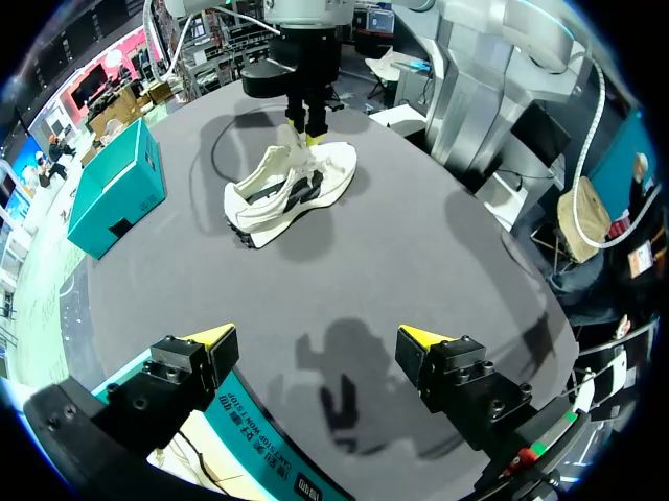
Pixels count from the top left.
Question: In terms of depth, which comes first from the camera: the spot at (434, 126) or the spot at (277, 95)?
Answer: spot at (277, 95)

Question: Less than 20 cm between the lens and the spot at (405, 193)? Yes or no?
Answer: No.

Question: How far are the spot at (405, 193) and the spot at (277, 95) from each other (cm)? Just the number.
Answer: 33.0

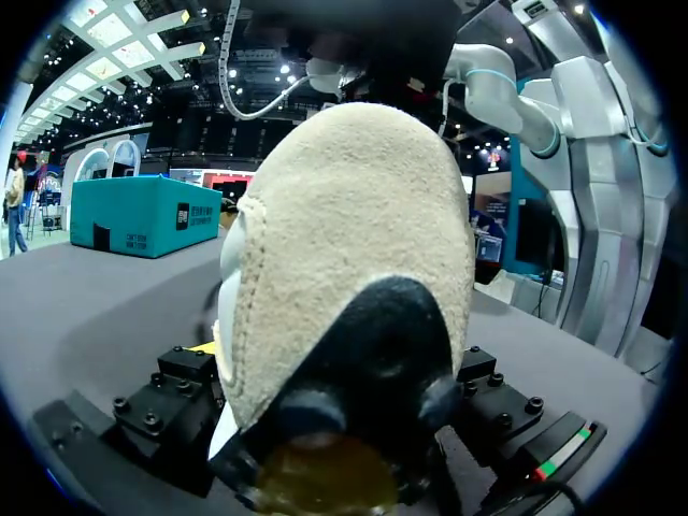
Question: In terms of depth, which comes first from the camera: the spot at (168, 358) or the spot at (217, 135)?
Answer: spot at (168, 358)

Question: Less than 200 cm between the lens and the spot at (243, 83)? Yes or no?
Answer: No.

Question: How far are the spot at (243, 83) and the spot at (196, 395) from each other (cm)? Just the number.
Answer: 625.3

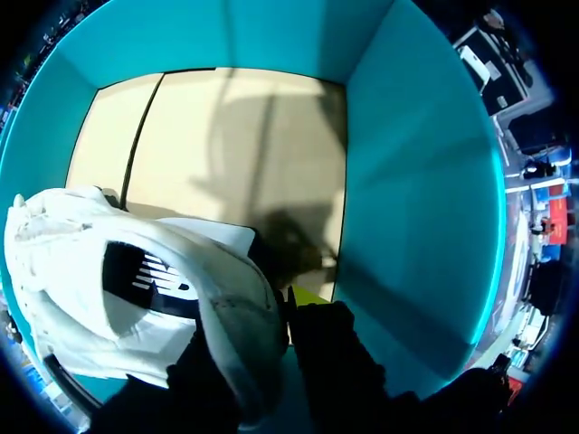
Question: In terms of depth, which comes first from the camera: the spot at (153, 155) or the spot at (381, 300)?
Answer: spot at (381, 300)

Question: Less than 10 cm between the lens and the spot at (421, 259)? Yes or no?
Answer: Yes.

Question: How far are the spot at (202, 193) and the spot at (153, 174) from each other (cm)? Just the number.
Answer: 5.8

